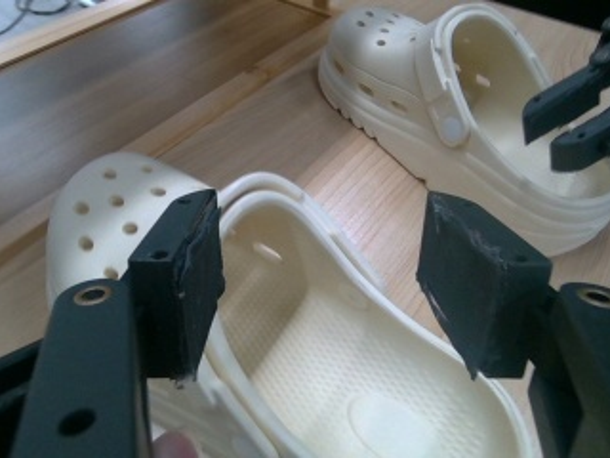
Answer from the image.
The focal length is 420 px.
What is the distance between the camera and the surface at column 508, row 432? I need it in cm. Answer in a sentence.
Relative to the camera, the surface at column 508, row 432 sits at a depth of 16 centimeters.

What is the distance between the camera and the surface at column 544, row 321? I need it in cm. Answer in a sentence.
Relative to the camera, the surface at column 544, row 321 sits at a depth of 8 centimeters.

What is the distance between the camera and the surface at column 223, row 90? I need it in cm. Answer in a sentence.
Relative to the camera, the surface at column 223, row 90 sits at a depth of 36 centimeters.

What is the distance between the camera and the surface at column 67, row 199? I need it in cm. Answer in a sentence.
Relative to the camera, the surface at column 67, row 199 sits at a depth of 21 centimeters.

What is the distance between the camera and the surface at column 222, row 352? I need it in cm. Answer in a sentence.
Relative to the camera, the surface at column 222, row 352 sits at a depth of 14 centimeters.

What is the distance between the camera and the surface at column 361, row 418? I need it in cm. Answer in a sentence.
Relative to the camera, the surface at column 361, row 418 sits at a depth of 18 centimeters.

